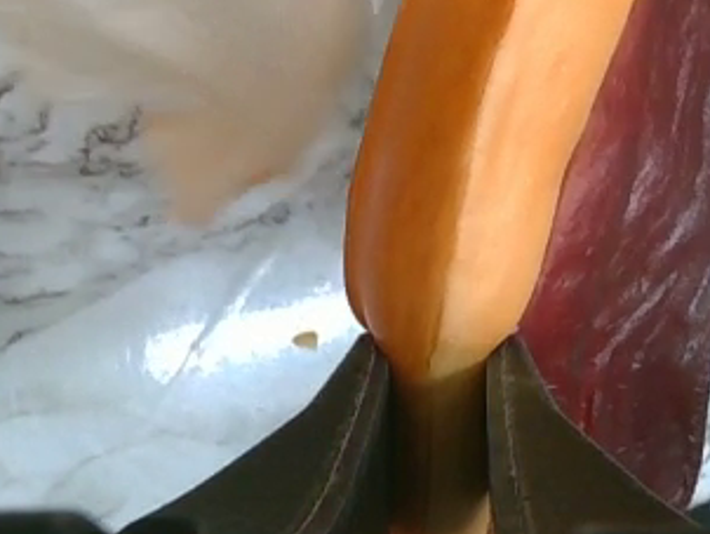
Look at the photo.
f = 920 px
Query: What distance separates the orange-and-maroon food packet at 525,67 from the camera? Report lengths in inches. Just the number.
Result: 4.6
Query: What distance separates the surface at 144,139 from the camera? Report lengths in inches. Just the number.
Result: 11.7
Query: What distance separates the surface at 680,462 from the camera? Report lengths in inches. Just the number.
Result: 6.8
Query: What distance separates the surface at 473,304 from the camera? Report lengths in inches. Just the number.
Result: 4.9
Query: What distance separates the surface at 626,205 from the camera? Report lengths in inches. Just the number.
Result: 5.6
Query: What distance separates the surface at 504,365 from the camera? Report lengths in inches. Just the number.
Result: 4.9
